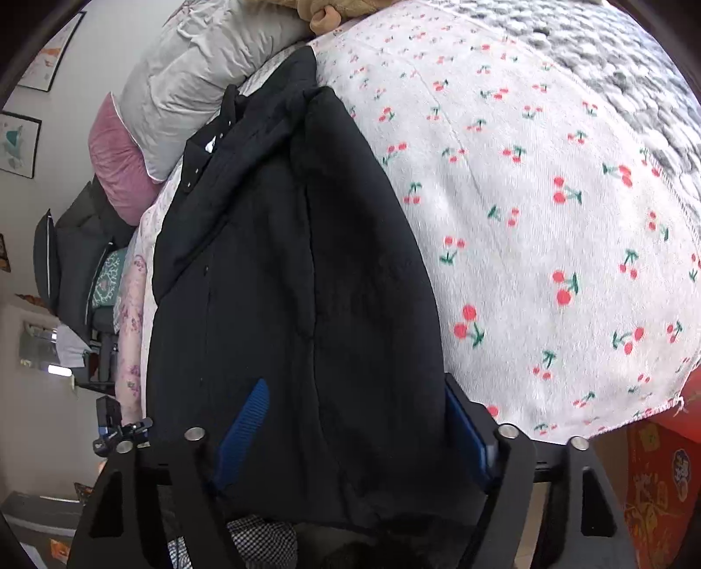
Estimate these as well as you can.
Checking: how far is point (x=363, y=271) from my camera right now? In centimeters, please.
13.7

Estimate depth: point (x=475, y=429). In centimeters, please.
7.4

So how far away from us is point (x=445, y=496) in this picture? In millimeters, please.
90

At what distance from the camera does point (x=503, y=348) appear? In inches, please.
3.8

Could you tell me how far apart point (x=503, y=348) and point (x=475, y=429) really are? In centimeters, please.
3.8

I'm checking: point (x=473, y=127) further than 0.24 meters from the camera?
No.

